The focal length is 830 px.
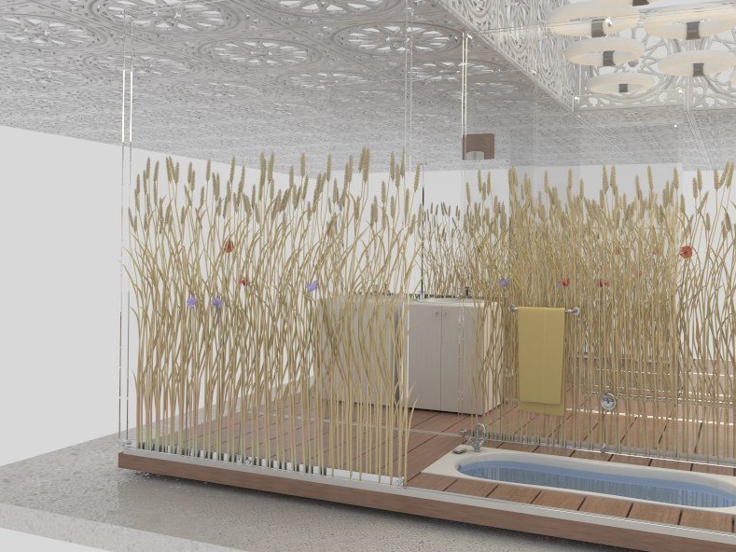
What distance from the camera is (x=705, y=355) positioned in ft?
15.6

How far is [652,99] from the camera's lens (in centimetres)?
483

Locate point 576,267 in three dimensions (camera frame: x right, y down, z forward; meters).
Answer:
(1.26, -0.05, 5.04)

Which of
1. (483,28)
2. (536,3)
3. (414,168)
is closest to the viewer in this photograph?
(483,28)

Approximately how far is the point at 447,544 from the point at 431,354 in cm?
235

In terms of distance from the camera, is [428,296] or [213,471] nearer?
[213,471]

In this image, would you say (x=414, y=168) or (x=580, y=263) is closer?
(x=580, y=263)

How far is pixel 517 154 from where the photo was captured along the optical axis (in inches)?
203

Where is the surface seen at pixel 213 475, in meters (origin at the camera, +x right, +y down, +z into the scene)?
(-0.87, 1.12, 4.68)

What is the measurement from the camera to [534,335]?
16.6 feet

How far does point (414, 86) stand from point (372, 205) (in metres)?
2.84

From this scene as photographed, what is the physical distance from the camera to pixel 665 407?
485 cm

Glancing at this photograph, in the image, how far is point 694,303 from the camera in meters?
4.77

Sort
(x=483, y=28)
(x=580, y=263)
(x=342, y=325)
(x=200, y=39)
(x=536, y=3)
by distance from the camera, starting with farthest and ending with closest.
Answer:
1. (x=536, y=3)
2. (x=483, y=28)
3. (x=580, y=263)
4. (x=200, y=39)
5. (x=342, y=325)

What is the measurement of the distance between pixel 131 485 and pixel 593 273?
2976 millimetres

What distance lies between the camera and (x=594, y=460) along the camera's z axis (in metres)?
4.81

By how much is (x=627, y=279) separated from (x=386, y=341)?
1.64 m

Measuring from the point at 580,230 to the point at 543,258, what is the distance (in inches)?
11.1

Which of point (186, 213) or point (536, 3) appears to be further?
point (536, 3)

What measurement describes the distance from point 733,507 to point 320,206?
2482 millimetres

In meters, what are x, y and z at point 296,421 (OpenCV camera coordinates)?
(-0.38, 0.78, 4.43)

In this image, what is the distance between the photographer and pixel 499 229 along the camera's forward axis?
17.1ft

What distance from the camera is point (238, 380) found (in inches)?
180
